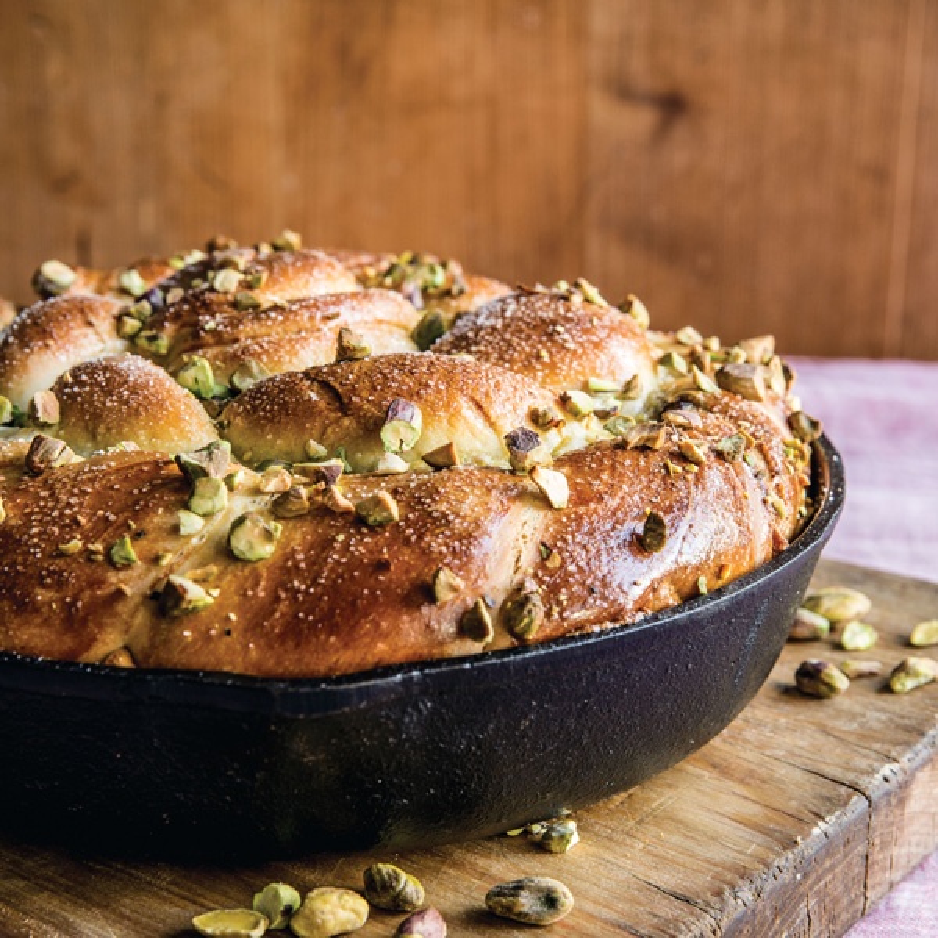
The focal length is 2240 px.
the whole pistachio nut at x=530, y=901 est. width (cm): 1.0
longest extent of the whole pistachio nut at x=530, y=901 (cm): 1.8
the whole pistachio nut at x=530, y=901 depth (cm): 46.0
